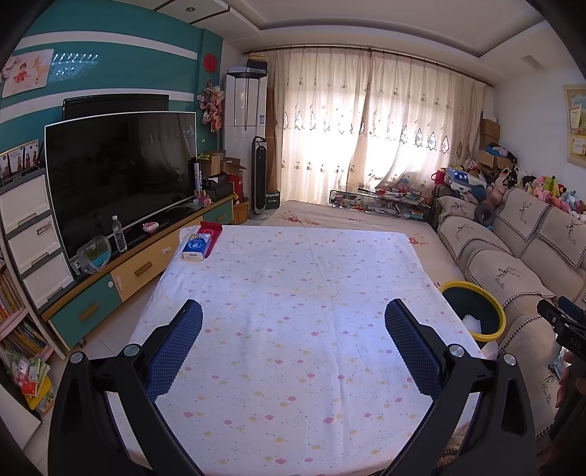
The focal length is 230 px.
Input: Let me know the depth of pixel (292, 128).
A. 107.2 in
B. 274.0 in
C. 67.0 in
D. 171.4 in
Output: A
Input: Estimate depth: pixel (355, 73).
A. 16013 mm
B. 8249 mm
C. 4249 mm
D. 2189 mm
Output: D
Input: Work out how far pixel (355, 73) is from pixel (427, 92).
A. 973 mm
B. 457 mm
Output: A
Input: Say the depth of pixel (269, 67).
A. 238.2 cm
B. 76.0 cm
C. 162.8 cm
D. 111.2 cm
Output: A
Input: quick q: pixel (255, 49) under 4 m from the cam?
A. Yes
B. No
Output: A
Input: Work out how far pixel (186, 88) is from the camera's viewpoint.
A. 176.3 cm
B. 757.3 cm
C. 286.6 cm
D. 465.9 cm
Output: A
